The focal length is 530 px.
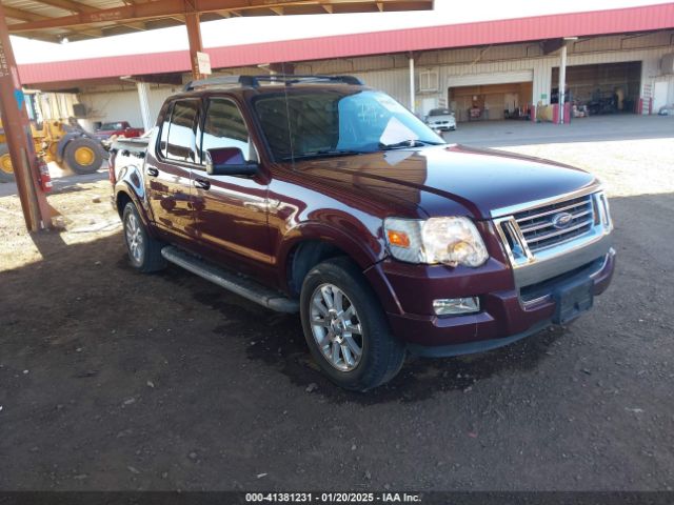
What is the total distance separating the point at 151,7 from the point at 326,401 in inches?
423

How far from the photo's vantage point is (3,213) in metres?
10.7

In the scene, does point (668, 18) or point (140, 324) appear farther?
point (668, 18)

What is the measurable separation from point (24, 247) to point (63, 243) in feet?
1.73

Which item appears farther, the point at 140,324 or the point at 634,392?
the point at 140,324

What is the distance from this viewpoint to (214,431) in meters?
3.09

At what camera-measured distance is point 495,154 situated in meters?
4.07

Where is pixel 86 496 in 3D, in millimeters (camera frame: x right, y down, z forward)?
(-1227, 1196, 2619)

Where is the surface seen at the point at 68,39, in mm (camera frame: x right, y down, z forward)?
(-7051, -5610, 14047)

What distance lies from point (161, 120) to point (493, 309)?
394cm

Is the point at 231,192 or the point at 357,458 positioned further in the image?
the point at 231,192

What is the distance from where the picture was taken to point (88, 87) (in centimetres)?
3806

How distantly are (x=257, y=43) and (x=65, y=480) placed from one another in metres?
30.2

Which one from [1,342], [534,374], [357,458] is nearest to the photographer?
[357,458]

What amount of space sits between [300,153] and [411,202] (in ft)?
4.28

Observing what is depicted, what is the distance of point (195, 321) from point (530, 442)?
301 cm

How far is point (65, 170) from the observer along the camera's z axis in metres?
17.1

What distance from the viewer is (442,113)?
3017 cm

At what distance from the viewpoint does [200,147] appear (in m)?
4.57

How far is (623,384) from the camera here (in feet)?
10.9

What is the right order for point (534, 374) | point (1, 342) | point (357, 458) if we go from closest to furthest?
1. point (357, 458)
2. point (534, 374)
3. point (1, 342)

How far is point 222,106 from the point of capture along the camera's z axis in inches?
171

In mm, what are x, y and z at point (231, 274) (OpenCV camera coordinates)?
(-912, 186, 4602)
